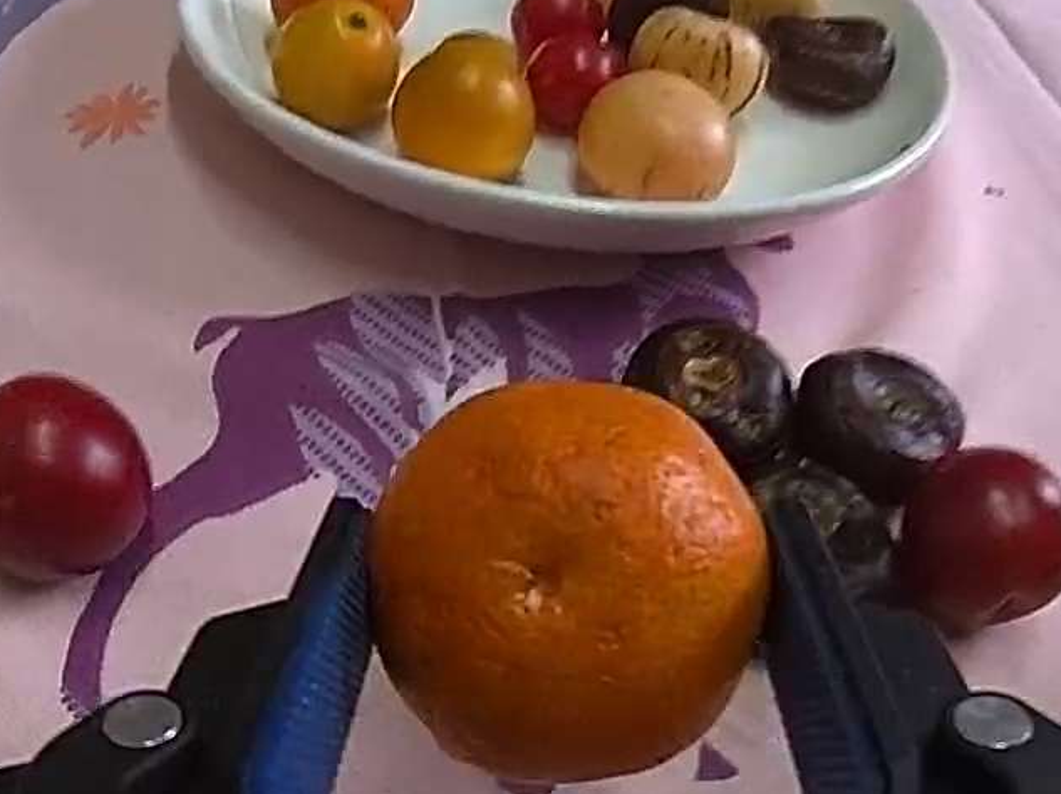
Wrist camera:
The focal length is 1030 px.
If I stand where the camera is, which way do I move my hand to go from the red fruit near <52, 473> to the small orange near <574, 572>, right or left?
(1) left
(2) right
(2)
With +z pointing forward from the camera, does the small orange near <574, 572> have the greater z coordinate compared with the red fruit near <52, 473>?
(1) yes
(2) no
(2)
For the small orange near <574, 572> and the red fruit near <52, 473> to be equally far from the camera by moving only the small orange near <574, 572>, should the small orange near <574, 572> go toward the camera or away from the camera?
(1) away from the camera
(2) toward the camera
(1)
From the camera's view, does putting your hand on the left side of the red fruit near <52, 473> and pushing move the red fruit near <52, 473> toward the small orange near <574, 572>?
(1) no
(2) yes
(2)
